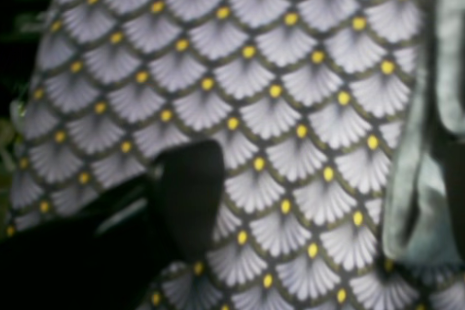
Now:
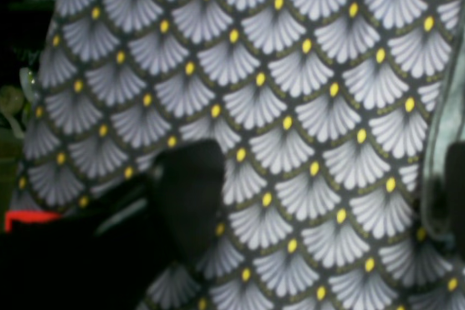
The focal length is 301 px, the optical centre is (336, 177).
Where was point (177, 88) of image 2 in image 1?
[155, 135]
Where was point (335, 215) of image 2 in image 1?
[307, 250]
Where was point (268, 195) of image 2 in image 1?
[243, 233]
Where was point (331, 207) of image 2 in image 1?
[302, 242]
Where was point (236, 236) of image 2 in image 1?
[214, 274]
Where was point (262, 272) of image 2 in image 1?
[240, 308]
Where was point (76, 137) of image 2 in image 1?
[60, 183]
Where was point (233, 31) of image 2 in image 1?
[207, 79]
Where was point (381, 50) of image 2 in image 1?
[343, 93]
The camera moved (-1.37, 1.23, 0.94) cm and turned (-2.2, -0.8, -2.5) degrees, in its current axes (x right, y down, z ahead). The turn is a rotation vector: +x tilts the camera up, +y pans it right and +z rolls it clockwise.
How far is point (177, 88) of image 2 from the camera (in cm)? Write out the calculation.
Match in image 1: (155, 135)
Lens distortion: small
Without the rotation = (155, 135) rotated by (2.2, 0.8, 2.5) degrees = (162, 116)
Shift in y = 116 − 88 = 28 px
Pixels from centre = 116 − 177 = -61 px
Depth = (focal length × move down − pixels from centre × move ahead) ÷ shift = (301 × 1.23 − (-61) × 0.94) ÷ 28 = (370.23 − (-57.34)) ÷ 28 = 427.57 ÷ 28 = 15.3 cm
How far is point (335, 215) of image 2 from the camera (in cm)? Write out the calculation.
Match in image 1: (307, 250)
Lens distortion: small
Without the rotation = (307, 250) rotated by (2.2, 0.8, 2.5) degrees = (309, 237)
Shift in x = 309 − 335 = -26 px
Pixels from centre = 309 − 336 = -27 px
Depth = (focal length × move right − pixels from centre × move ahead) ÷ shift = (301 × (-1.37) − (-27) × 0.94) ÷ (-26) = (-412.37 − (-25.38)) ÷ (-26) = -386.99 ÷ (-26) = 14.9 cm
